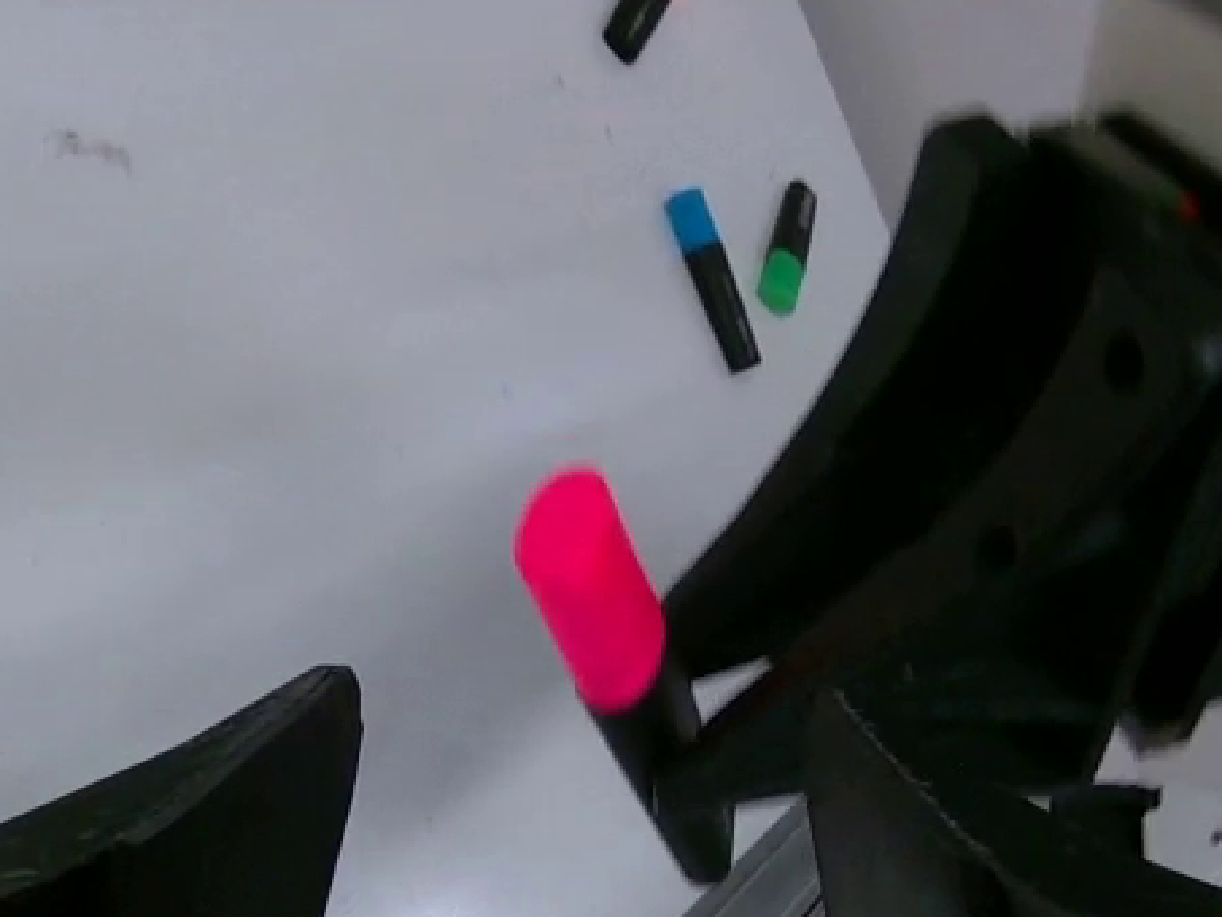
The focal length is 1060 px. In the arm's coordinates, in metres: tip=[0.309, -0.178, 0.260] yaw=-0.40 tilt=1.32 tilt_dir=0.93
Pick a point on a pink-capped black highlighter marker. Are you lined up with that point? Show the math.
Pink-capped black highlighter marker: pixel (578, 562)
Spot straight below the gripper: (52, 827)
Error right in the image: about 0.005 m
Error up in the image: about 0.023 m
Image right, in the arm's axes = (cos(yaw), sin(yaw)) = (cos(-0.40), sin(-0.40)) = (0.921, -0.389)
Image up, in the arm's axes = (-sin(yaw), cos(yaw)) = (0.389, 0.921)
Move = error right * image right + error up * image up = 0.005 * (0.921, -0.389) + 0.023 * (0.389, 0.921) = (0.014, 0.019) m
Goal = tip + move = (0.309, -0.178) + (0.014, 0.019) = (0.323, -0.159) m
Distance to move = sqrt(0.014^2 + 0.019^2) = 0.024 m
Lined up (within 0.02 m)? 0.024 >= 0.02, so no
